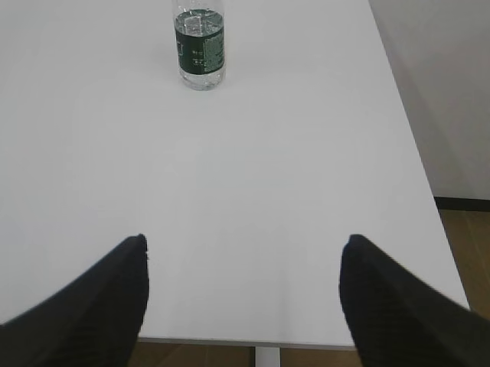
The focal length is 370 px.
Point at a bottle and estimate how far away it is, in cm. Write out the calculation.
Position in the image: (200, 47)
Edges: (176, 45), (224, 44)
Span in the image = √((224 - 176)² + (45 - 44)²) = 48 px
Real span ≈ 5.9 cm
Distance from the camera = focal length × real span / span in the image = 370 × 5.9 / 48 = 45.5 cm
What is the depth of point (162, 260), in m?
0.360
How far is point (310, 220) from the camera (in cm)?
39.6
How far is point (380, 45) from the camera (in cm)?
59.5
